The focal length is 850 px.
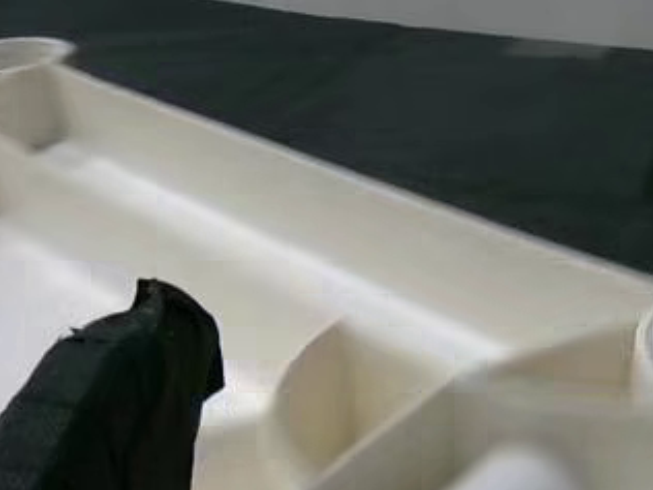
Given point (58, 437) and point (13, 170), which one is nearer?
point (58, 437)

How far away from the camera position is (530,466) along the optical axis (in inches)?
5.93

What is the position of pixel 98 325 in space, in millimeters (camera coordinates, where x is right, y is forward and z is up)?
(-23, 89, -8)

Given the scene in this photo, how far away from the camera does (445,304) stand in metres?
0.22

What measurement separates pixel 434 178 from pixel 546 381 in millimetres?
198

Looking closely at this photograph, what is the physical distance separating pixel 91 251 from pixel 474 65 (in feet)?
0.90

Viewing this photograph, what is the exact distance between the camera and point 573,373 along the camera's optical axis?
159 mm

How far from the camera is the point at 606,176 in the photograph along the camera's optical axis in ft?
1.12

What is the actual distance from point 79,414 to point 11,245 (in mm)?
235

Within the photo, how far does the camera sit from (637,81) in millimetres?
445

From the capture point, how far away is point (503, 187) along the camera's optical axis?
0.34m

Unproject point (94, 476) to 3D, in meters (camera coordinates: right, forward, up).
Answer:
(-0.019, 0.073, -0.019)

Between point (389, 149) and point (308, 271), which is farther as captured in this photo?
point (389, 149)

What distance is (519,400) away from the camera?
0.15m

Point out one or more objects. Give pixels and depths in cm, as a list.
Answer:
- tabletop [360, 87]: 45.3 cm

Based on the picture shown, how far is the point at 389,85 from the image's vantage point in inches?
17.90
